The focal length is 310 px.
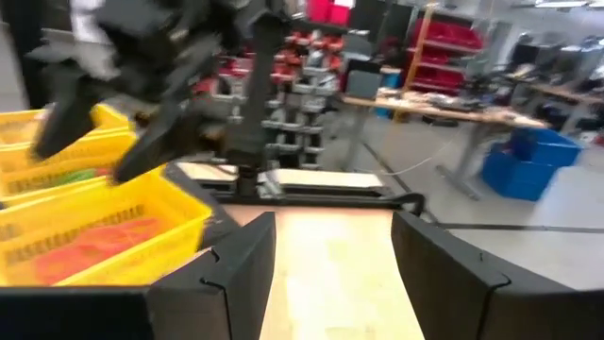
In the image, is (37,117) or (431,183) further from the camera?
(431,183)

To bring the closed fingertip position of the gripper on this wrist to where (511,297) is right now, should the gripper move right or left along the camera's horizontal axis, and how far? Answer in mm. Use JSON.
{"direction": "right", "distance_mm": 26}

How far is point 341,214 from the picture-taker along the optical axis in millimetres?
705

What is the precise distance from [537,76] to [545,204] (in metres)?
2.93

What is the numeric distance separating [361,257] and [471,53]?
15.853ft

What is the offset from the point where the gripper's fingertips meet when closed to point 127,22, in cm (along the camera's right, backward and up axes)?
(-14.4, -12.0, 13.3)

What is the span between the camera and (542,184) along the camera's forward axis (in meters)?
2.82

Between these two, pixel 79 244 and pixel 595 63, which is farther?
pixel 595 63

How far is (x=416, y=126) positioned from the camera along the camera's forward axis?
4622mm

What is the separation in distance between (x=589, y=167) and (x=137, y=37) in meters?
5.58

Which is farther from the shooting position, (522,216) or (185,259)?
(522,216)

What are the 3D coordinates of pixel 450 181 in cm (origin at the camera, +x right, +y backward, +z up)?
(146.0, -299.8, -9.8)

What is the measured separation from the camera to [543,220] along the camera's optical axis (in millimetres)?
2580

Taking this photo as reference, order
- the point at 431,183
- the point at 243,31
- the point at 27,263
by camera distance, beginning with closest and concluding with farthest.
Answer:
the point at 27,263 → the point at 243,31 → the point at 431,183

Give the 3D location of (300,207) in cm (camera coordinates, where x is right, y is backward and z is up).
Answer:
(-0.6, -70.8, -8.2)

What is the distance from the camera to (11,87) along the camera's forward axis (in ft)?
9.55

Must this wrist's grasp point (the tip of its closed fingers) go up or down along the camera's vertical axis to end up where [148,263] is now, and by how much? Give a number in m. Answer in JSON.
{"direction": "down", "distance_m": 0.060}

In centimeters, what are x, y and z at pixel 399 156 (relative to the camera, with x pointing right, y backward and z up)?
(108.3, -341.3, 17.6)

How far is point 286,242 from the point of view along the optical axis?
1.943 feet

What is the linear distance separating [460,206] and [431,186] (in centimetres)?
33.1

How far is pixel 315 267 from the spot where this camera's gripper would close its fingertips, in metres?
0.46

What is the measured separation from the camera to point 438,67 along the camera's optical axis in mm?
4361

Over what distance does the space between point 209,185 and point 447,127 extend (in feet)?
15.55

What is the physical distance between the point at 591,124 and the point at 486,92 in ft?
11.06

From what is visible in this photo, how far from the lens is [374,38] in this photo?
176.10 inches

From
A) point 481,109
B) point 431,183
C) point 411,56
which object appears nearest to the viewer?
point 481,109

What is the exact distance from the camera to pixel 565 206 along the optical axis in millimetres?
2893
